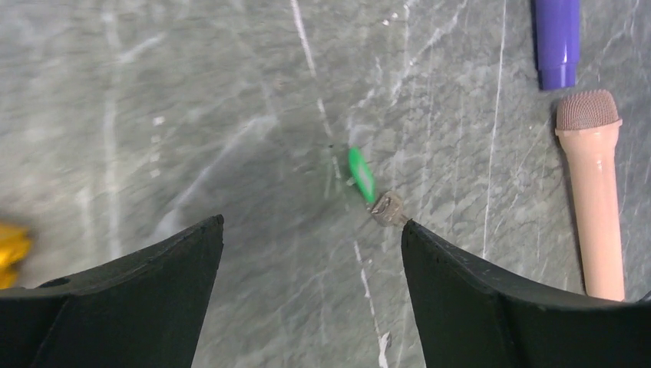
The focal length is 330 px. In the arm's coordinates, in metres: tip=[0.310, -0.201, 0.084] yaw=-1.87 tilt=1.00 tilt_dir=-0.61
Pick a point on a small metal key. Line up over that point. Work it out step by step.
Small metal key: at (387, 214)
Spot straight below the gripper: (268, 217)
Gap right in the picture ~ 0.091 m
Gap up in the picture ~ 0.002 m
Picture right, in the arm's axes = (cos(yaw), sin(yaw)) = (cos(-1.87), sin(-1.87)) = (-0.295, -0.956)
Picture up, in the arm's axes = (-sin(yaw), cos(yaw)) = (0.956, -0.295)
Move = gap right * picture right + gap up * picture up = 0.091 * (-0.295, -0.956) + 0.002 * (0.956, -0.295) = (-0.025, -0.088) m
Target = tip + move = (0.310, -0.201) + (-0.025, -0.088) = (0.285, -0.289) m
Length of the move = sqrt((-0.025)**2 + (-0.088)**2) = 0.091 m
Lined up before moving (within 0.02 m)? 0.091 >= 0.02, so no
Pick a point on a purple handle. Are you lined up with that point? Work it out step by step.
Purple handle: at (554, 37)
Spot straight below the gripper: (268, 217)
Gap right in the picture ~ 0.249 m
Gap up in the picture ~ 0.159 m
Picture right, in the arm's axes = (cos(yaw), sin(yaw)) = (cos(-1.87), sin(-1.87)) = (-0.295, -0.956)
Picture up, in the arm's axes = (-sin(yaw), cos(yaw)) = (0.956, -0.295)
Move = gap right * picture right + gap up * picture up = 0.249 * (-0.295, -0.956) + 0.159 * (0.956, -0.295) = (0.079, -0.285) m
Target = tip + move = (0.310, -0.201) + (0.079, -0.285) = (0.389, -0.486) m
Length of the move = sqrt(0.079**2 + (-0.285)**2) = 0.296 m
Lined up (within 0.02 m)? 0.296 >= 0.02, so no
